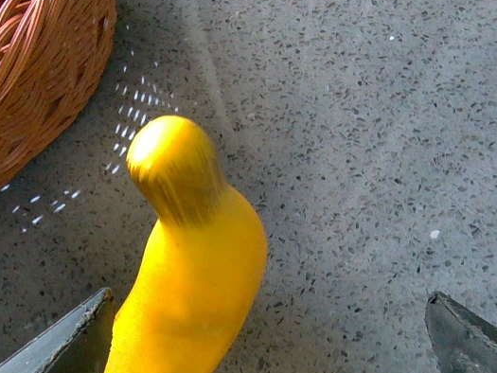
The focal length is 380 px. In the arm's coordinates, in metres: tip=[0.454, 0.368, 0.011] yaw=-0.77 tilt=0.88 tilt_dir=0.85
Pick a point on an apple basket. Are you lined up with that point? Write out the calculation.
Apple basket: pixel (19, 85)
Spot straight below the gripper: (265, 321)
Error right in the image: about -0.080 m
Error up in the image: about 0.067 m
Image right, in the arm's axes = (cos(yaw), sin(yaw)) = (cos(-0.77), sin(-0.77)) = (0.718, -0.696)
Image up, in the arm's axes = (-sin(yaw), cos(yaw)) = (0.696, 0.718)
Move = error right * image right + error up * image up = -0.080 * (0.718, -0.696) + 0.067 * (0.696, 0.718) = (-0.011, 0.104) m
Target = tip + move = (0.454, 0.368) + (-0.011, 0.104) = (0.443, 0.472) m
Distance to move = sqrt((-0.011)^2 + 0.104^2) = 0.105 m
Lined up (within 0.02 m)? 0.105 >= 0.02, so no
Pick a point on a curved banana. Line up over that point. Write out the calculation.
Curved banana: pixel (181, 316)
Spot straight below the gripper: (265, 321)
Error right in the image: about -0.025 m
Error up in the image: about -0.003 m
Image right, in the arm's axes = (cos(yaw), sin(yaw)) = (cos(-0.77), sin(-0.77)) = (0.718, -0.696)
Image up, in the arm's axes = (-sin(yaw), cos(yaw)) = (0.696, 0.718)
Move = error right * image right + error up * image up = -0.025 * (0.718, -0.696) + (-0.003) * (0.696, 0.718) = (-0.020, 0.015) m
Target = tip + move = (0.454, 0.368) + (-0.020, 0.015) = (0.434, 0.383) m
Distance to move = sqrt((-0.020)^2 + 0.015^2) = 0.025 m
Lined up before moving (within 0.02 m)? 0.025 >= 0.02, so no
